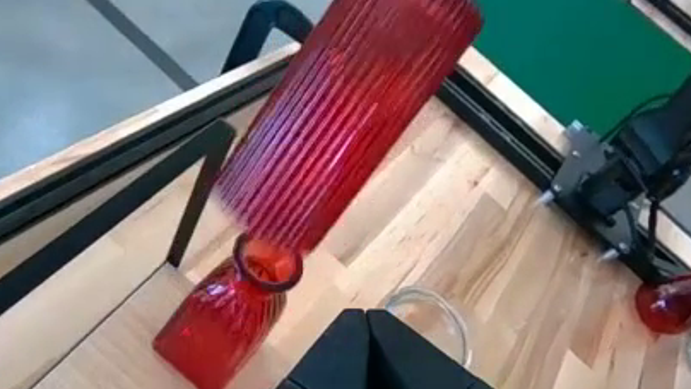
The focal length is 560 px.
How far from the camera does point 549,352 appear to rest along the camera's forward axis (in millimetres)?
556

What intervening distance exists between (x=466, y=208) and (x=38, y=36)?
4.984 ft

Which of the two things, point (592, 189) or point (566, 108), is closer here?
point (592, 189)

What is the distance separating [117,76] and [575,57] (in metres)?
1.33

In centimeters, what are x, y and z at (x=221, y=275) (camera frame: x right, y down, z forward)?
(-6.5, 4.2, 28.7)

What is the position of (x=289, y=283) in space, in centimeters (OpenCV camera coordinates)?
(-2.8, 4.4, 27.2)

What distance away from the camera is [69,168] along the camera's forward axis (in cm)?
40.8

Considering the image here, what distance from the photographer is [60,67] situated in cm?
159.9

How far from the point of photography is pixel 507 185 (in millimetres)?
701

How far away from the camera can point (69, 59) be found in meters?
1.63

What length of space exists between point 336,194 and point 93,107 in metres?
1.55

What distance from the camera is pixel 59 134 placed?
4.765 feet

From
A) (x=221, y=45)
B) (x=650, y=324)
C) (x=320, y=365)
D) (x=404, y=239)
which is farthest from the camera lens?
(x=221, y=45)

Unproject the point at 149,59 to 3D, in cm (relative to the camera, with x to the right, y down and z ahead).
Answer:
(-63.2, -43.3, 179.0)

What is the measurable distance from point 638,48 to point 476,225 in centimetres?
115.1

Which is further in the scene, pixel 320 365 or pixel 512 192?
pixel 512 192

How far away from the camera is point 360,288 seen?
1.613ft

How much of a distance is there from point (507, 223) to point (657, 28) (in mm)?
1100

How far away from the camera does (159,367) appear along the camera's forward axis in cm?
32.3

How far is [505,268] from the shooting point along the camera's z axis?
1.981 ft

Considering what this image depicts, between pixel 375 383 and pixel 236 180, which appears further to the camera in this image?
pixel 236 180

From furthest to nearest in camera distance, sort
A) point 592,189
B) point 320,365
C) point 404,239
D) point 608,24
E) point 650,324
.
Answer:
1. point 608,24
2. point 592,189
3. point 650,324
4. point 404,239
5. point 320,365

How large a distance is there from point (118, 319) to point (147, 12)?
1.83 meters
